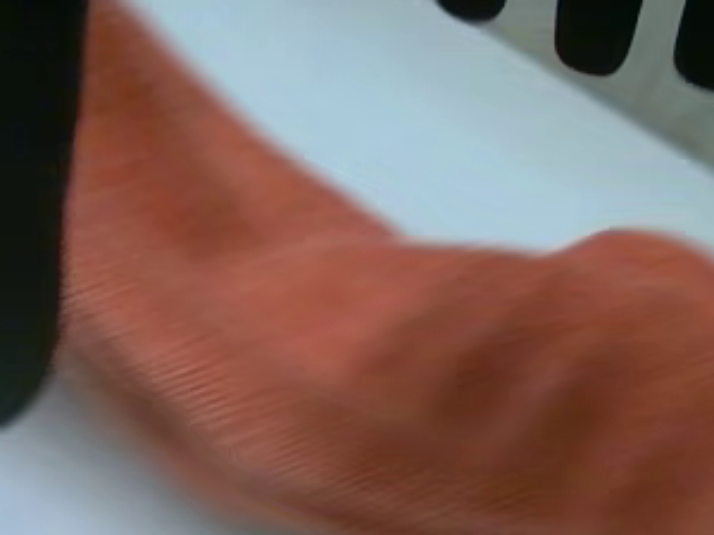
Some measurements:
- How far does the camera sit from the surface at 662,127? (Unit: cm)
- 70.0 centimeters
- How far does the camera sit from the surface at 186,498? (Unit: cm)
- 26.5 centimeters
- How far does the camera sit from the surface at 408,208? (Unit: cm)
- 45.9 centimeters
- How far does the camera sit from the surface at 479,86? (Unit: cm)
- 65.1 centimeters
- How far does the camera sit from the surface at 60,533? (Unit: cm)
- 24.6 centimeters
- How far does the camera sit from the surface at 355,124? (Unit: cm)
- 52.3 centimeters
